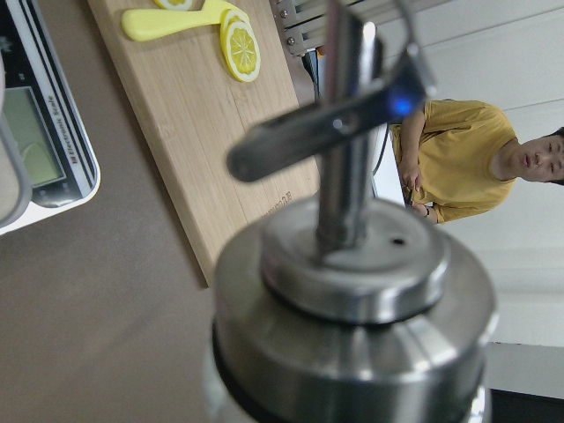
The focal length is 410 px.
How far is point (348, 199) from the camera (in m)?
0.125
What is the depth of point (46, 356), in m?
0.245
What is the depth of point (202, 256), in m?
0.354
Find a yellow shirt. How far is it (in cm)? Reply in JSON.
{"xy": [464, 132], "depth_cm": 163.8}
